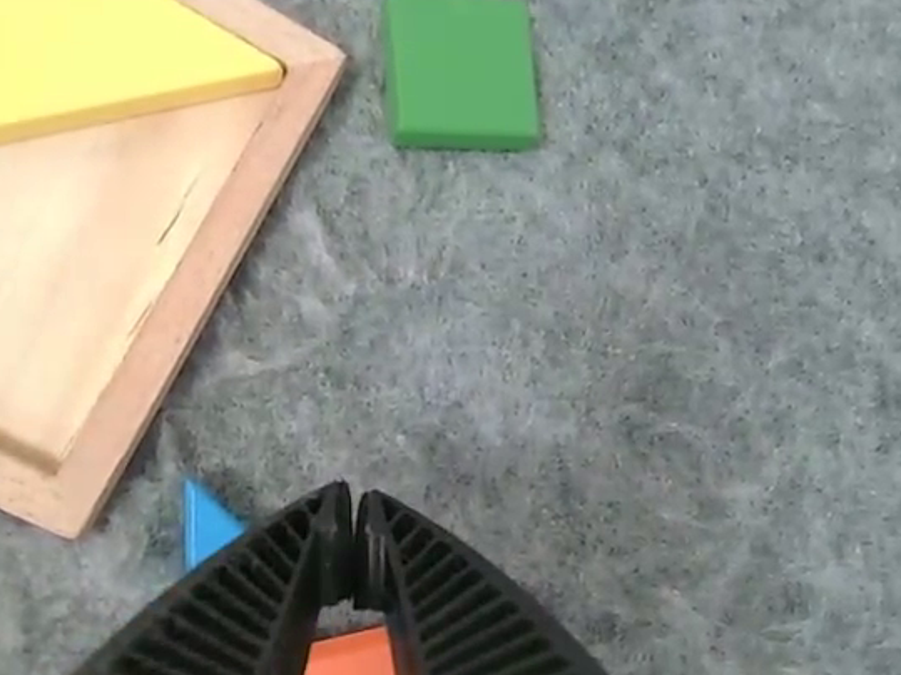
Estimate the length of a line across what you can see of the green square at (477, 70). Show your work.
Real span ≈ 3.7 cm
Endpoints: (383, 70), (535, 70)
Span in pixels = 535 - 383 = 152 px
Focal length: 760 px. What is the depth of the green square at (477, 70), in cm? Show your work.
Depth = focal length · real span / span in pixels = 760 · 3.7 / 152 = 18.5 cm
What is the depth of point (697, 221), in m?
0.20
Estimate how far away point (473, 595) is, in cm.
10.0
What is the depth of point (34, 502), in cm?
15.2
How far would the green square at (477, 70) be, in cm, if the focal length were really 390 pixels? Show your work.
Depth = focal length · real span / span in pixels = 390 · 3.7 / 152 = 9.5 cm
